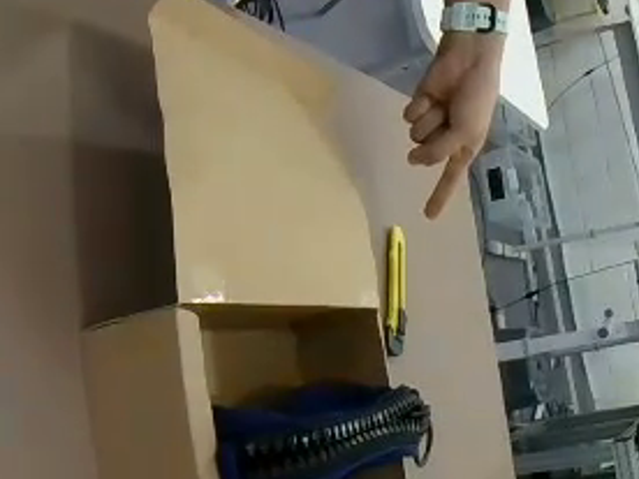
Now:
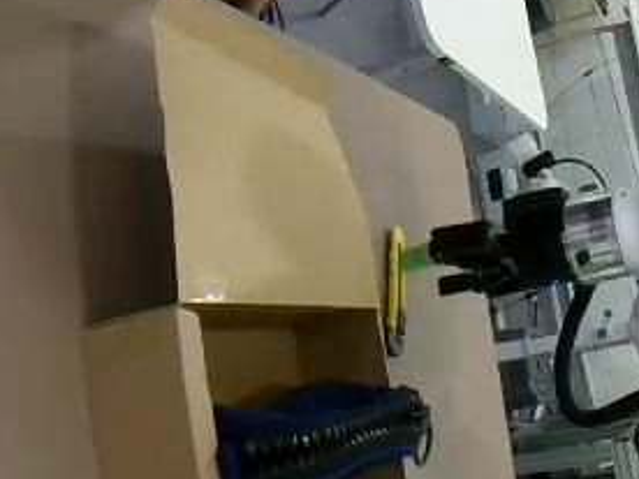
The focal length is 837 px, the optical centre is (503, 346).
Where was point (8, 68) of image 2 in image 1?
[6, 68]
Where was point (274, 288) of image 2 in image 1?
[273, 288]
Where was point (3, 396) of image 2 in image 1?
[2, 398]
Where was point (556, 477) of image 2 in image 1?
[557, 477]
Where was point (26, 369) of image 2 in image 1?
[25, 370]
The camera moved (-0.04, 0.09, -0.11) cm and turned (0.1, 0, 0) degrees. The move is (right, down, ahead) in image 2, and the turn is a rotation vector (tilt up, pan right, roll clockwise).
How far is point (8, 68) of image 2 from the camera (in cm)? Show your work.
Match in image 1: (6, 68)
Lens distortion: too large to triangulate
Depth by eye: about 42.5 cm
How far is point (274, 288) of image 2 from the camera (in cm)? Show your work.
Match in image 1: (273, 288)
Lens distortion: small
With the camera's turn undone = (273, 288) rotated by (-0.1, 0, 0) degrees = (273, 289)
Shift in x = 273 - 274 = -1 px, too small to triangulate
Depth by eye: about 53.4 cm
